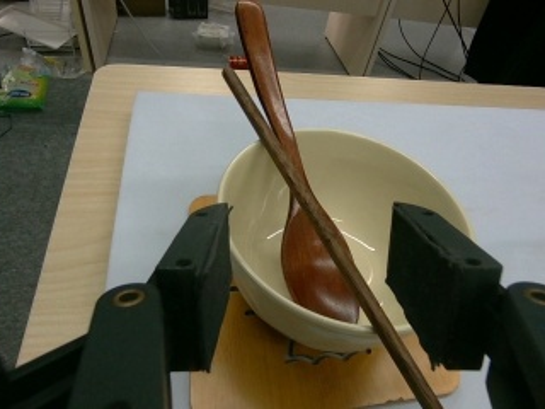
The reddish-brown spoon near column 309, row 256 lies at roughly 18.5 centimeters from the camera.
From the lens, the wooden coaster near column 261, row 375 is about 17.9 centimeters away.
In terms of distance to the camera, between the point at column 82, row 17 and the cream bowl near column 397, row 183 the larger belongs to the point at column 82, row 17.
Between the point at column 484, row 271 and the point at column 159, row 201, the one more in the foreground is the point at column 484, row 271.
